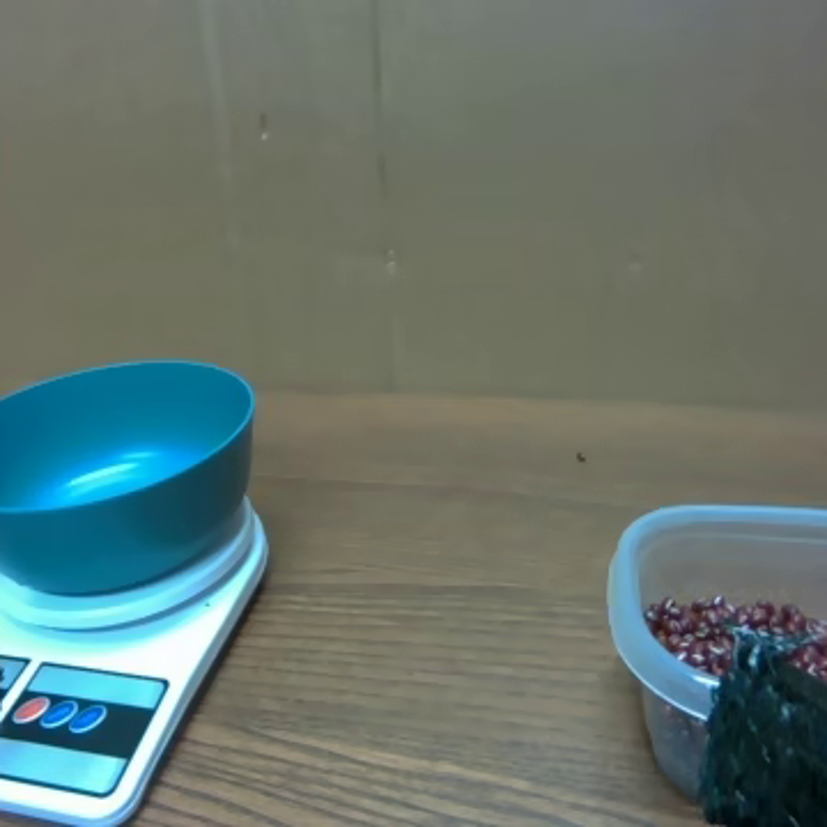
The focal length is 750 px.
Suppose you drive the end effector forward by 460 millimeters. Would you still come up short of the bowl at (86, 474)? No
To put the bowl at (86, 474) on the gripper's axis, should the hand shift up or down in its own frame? Down
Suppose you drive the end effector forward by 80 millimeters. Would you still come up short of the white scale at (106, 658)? Yes
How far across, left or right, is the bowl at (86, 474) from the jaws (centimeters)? 16.9 centimeters to the left
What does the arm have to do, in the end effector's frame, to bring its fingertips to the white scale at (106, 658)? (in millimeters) 118 millimeters to the left / 175 millimeters down / 192 millimeters forward
